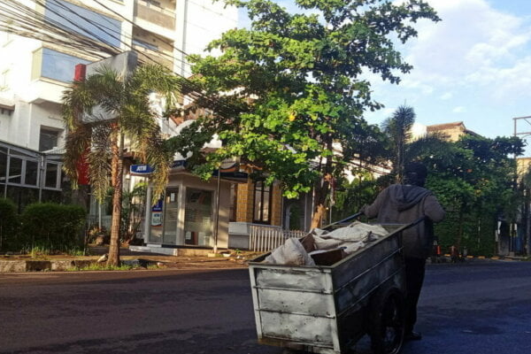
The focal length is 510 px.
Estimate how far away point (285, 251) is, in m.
3.807
